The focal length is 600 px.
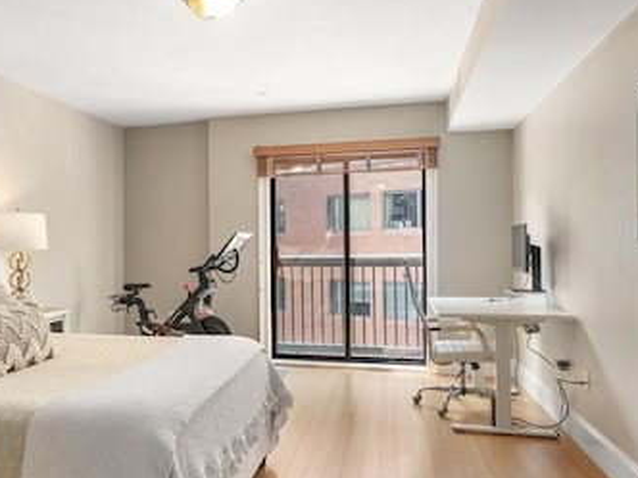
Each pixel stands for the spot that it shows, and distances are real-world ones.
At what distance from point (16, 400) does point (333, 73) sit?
131 inches

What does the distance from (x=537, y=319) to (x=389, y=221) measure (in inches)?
88.2

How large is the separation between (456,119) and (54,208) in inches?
129

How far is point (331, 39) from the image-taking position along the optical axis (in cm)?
365

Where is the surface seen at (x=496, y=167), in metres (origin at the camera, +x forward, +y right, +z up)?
(5.57, 1.49, 0.61)

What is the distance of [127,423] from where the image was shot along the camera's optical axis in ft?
5.13

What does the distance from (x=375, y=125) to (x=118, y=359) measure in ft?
12.1

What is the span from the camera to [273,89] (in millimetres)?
4763

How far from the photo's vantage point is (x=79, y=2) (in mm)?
2861

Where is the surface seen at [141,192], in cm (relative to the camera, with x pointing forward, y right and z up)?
(585, -178, 46)

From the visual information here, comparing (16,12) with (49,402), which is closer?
(49,402)

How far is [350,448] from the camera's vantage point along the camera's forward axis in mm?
3358

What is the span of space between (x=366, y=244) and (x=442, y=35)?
245cm

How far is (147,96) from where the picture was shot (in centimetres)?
474

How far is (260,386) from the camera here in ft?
8.93

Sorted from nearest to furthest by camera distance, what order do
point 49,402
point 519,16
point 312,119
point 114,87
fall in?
point 49,402
point 519,16
point 114,87
point 312,119

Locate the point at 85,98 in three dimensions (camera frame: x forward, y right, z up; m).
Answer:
(4.69, -1.90, 1.14)

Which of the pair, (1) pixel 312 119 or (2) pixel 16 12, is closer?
(2) pixel 16 12

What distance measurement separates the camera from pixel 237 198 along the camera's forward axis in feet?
18.6

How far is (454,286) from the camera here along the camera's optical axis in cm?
555

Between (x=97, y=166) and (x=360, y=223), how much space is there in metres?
2.50

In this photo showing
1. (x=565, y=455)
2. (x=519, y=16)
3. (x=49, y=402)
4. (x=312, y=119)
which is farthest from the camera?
(x=312, y=119)
